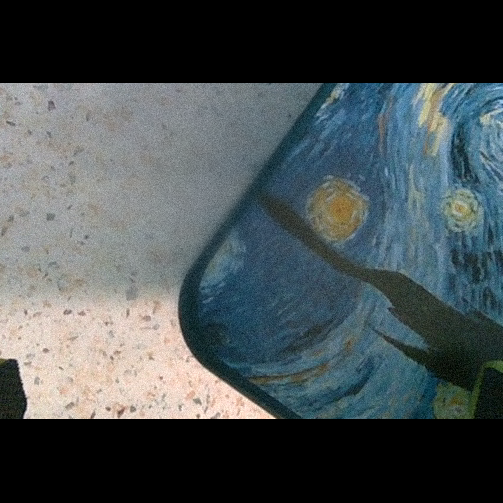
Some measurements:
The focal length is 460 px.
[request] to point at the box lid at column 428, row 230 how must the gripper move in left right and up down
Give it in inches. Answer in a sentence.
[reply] Getting the TCP in line with the box lid at column 428, row 230 takes 1.5 in to the right and 1.0 in up.
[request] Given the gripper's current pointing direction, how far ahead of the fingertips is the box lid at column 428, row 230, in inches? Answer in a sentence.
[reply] To be level with the box lid at column 428, row 230, the gripper must still advance 0.7 in.
